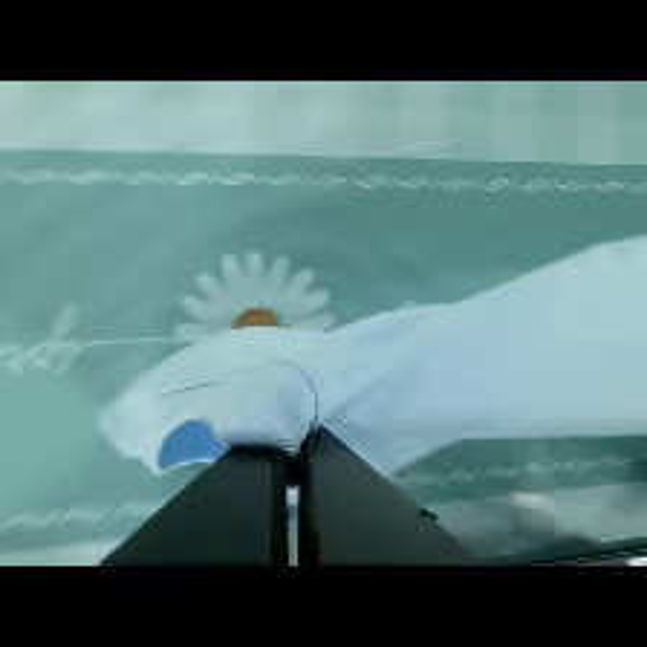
farther object (point (140, 270) | point (628, 518)) ... point (628, 518)
farther object (point (168, 249) | point (599, 209)) ... point (599, 209)
point (599, 209) / point (501, 241) distance ... 96 millimetres
